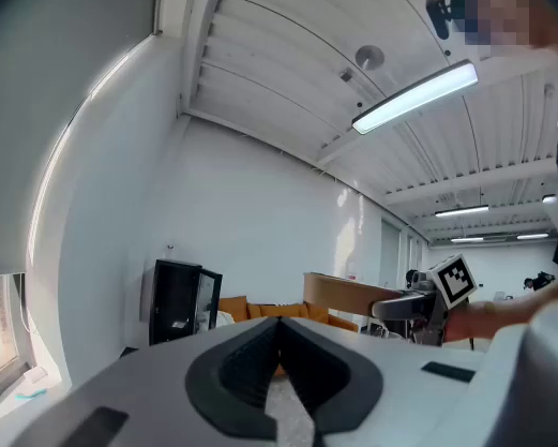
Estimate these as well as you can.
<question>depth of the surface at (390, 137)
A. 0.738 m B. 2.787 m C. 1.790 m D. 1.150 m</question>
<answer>C</answer>
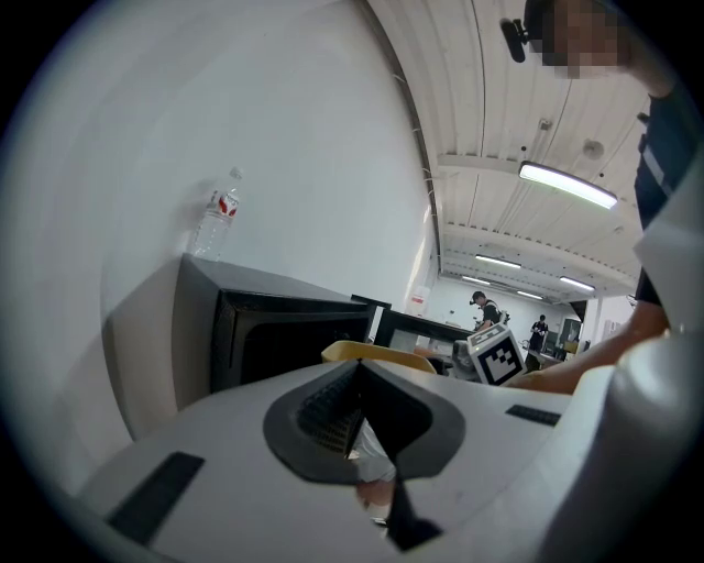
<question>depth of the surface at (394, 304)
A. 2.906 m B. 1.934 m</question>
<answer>B</answer>
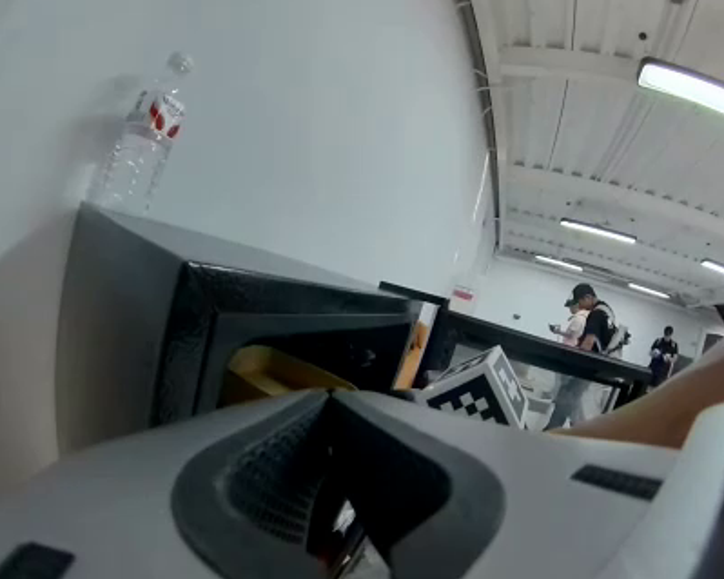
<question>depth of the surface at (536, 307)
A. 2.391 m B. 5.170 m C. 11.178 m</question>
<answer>B</answer>
